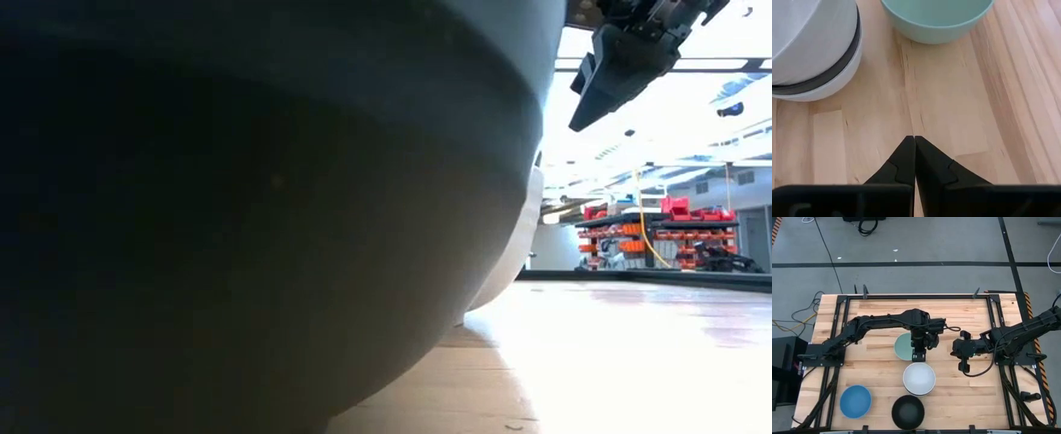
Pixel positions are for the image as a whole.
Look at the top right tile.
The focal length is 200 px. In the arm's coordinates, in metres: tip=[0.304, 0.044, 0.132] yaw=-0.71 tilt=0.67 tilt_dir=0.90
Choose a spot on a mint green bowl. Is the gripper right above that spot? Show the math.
Mint green bowl: pixel (939, 15)
Spot straight below the gripper: (910, 159)
Error right in the picture ≈ 0.047 m
Error up in the picture ≈ 0.208 m
Picture right, in the arm's axes = (cos(yaw), sin(yaw)) = (cos(-0.71), sin(-0.71)) = (0.758, -0.652)
Picture up, in the arm's axes = (-sin(yaw), cos(yaw)) = (0.652, 0.758)
Move = error right × picture right + error up × picture up = 0.047 × (0.758, -0.652) + 0.208 × (0.652, 0.758) = (0.171, 0.127) m
Target = tip + move = (0.304, 0.044) + (0.171, 0.127) = (0.475, 0.171) m
Distance to move = √(0.171² + 0.127²) = 0.213 m
Lined up (within 0.02 m)? 0.213 ≥ 0.02, so no
